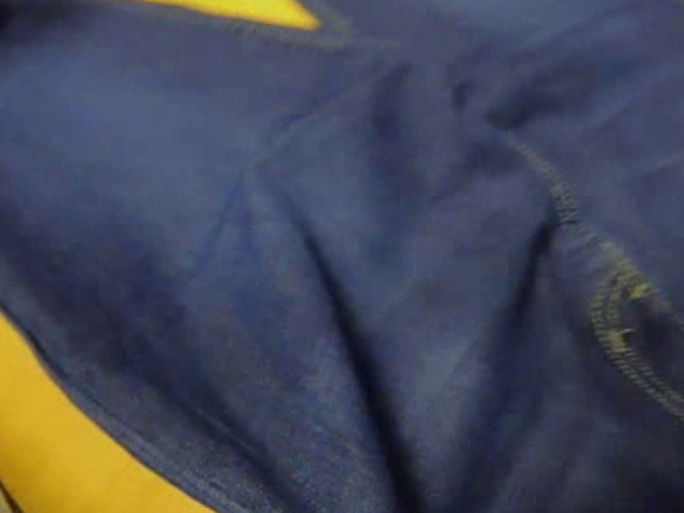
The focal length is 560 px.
> Say the depth of the jeans at (367, 242). Use cm. No need to be exact.
It's roughly 20 centimetres from the lens.
> Distance to the spot at (324, 67) exceeds distance to the spot at (582, 154) by how much, in cm? No need to be exact.
Estimated 4 centimetres.
> Report the depth difference of the spot at (536, 11) with respect to the spot at (626, 198). Use cm. No need to be exact.
The spot at (536, 11) sits 5 centimetres further back.
> The spot at (38, 84) is how far from the camera, in cm? No need to be exact.
Looks like 28 centimetres.
> The spot at (360, 205) or the spot at (265, 55), farther from camera?
The more distant is the spot at (265, 55).
